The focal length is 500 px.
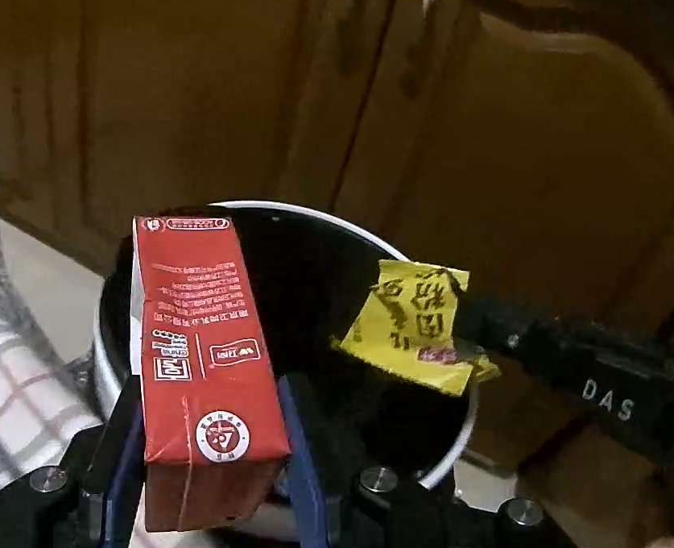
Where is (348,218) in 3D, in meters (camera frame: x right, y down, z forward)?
(0.014, -0.066, 0.599)

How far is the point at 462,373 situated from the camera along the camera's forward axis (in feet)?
0.621

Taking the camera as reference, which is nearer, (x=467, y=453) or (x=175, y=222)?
(x=175, y=222)

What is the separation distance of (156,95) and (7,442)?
20.09 inches

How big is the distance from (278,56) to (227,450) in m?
0.486

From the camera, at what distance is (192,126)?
58.5 centimetres

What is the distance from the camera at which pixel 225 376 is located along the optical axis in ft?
0.360

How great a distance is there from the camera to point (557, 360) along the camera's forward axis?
5.84 inches

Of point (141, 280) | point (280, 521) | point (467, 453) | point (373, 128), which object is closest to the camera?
point (141, 280)

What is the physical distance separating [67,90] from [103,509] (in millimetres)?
710

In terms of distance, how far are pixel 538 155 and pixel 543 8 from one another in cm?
15.0

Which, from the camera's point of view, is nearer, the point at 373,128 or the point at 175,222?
the point at 175,222

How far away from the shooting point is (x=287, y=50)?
0.491 metres

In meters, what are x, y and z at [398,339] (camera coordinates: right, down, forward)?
(0.025, 0.026, 0.199)

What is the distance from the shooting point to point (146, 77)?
0.559 m

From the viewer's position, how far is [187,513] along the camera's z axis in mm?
112

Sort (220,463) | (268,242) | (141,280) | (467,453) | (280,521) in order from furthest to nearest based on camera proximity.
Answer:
(467,453), (268,242), (280,521), (141,280), (220,463)

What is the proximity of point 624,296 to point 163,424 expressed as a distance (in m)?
0.595

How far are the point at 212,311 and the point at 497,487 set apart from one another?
82.2 cm

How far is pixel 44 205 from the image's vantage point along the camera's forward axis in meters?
0.782

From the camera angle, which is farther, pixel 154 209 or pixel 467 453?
pixel 467 453

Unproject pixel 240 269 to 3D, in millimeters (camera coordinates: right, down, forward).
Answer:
(-27, -1, 138)

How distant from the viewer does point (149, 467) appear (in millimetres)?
89
